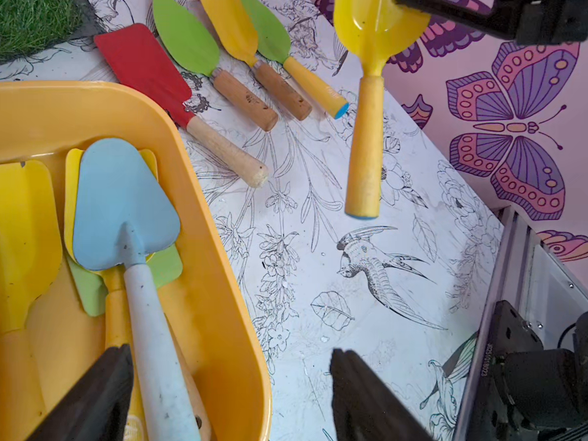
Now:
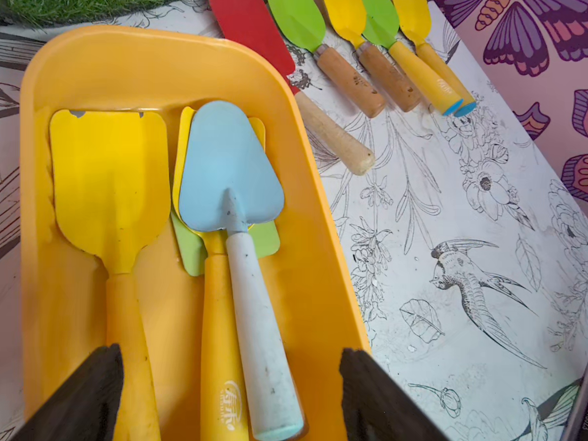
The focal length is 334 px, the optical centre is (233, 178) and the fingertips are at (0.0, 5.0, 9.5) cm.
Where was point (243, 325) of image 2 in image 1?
[140, 357]
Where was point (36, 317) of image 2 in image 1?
out of view
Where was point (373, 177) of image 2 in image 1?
[277, 185]
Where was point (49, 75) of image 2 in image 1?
out of view
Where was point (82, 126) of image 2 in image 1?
out of view
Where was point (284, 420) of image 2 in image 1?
out of view
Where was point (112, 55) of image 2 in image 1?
out of view
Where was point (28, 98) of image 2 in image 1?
out of view
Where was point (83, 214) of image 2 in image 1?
out of view
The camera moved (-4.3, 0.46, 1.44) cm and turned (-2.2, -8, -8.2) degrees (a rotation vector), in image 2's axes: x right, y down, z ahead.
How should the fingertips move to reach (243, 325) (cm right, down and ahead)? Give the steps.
In image 1: (140, 357)
Lens distortion: small
Corrected for the turn = (140, 357) rotated by (2.2, 8, 8.2) degrees = (168, 324)
Shift in x = 168 - 243 = -75 px
Pixels from centre = 168 - 233 = -65 px
Depth = (focal length × move right - pixels from centre × move ahead) / shift = (334 × (-4.3) - (-65) × 1.44) / (-75) = (-1436.2 - (-93.6)) / (-75) = -1342.6 / (-75) = 17.9 cm
Right of the camera ≈ 0.5 cm
Down from the camera ≈ 7.4 cm
Offset = (right, down, depth) - fingertips = (0.5, 7.4, 17.9) - (0.0, 5.0, 9.5) = (0.5, 2.4, 8.4) cm
Between the fingers? no
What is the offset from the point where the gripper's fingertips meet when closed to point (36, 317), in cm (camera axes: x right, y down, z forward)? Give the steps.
In image 1: out of view, so can't triangulate
Depth ≈ 13.0 cm
Right of the camera ≈ -7.7 cm
Down from the camera ≈ 5.1 cm
Offset = (right, down, depth) - fingertips = (-7.7, 5.1, 13.0) - (0.0, 5.0, 9.5) = (-7.7, 0.1, 3.5) cm
Between the fingers? no
